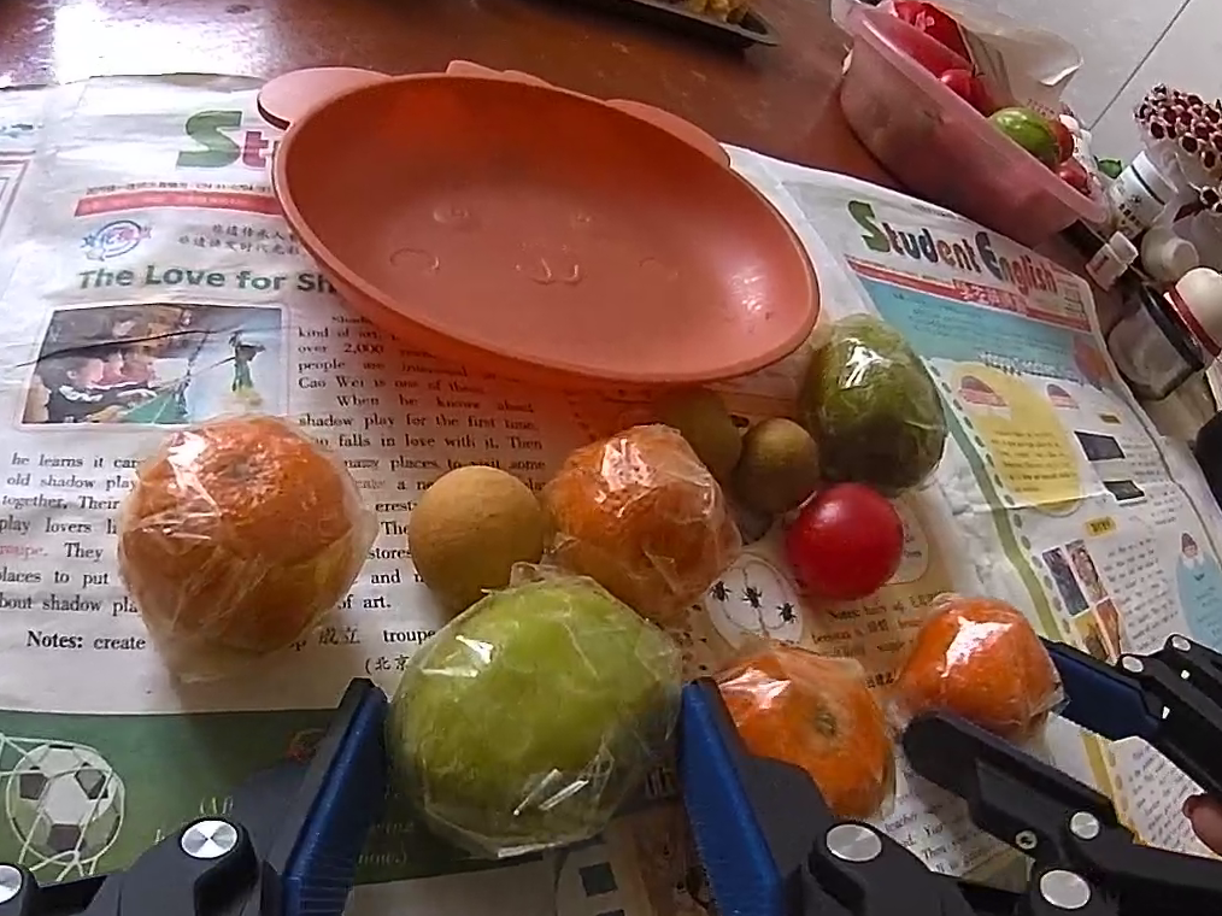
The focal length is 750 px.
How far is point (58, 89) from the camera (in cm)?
18.3
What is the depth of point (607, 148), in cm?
23.1
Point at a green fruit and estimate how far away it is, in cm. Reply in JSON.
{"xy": [530, 712], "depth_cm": 10.0}
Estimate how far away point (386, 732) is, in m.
0.110
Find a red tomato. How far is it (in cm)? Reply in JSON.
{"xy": [845, 539], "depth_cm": 16.2}
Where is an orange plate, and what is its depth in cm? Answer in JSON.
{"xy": [517, 228], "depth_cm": 21.0}
